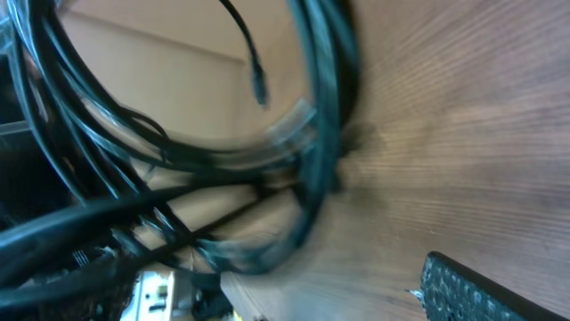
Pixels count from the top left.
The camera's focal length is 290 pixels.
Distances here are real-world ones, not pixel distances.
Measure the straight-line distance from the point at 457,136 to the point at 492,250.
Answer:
In the real scene, the point at 457,136 and the point at 492,250 are separated by 4.1 inches, point to point.
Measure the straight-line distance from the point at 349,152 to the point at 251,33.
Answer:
In the real scene, the point at 349,152 and the point at 251,33 are separated by 23.9 inches, point to point.
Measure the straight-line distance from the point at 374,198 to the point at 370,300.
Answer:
In the real scene, the point at 374,198 and the point at 370,300 are separated by 4.8 inches, point to point.
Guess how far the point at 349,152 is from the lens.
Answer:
The distance between the lens and the point at 349,152 is 16.7 inches.
